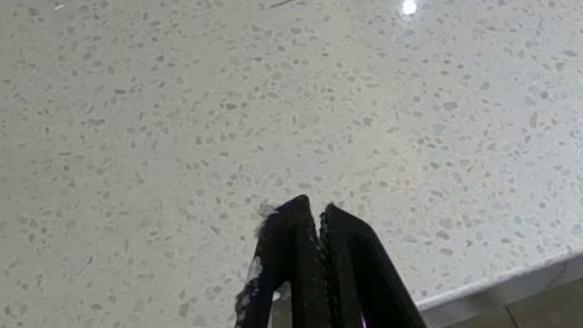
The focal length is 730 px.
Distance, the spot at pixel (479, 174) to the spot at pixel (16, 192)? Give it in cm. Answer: 17.9 cm
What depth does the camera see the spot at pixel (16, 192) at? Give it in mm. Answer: 280 mm
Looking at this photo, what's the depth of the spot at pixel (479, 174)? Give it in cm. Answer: 29.0 cm
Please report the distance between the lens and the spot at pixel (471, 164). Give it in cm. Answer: 29.2 cm
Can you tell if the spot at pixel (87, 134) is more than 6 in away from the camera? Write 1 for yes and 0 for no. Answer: 1
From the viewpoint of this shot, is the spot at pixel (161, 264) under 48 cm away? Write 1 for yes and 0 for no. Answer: 1
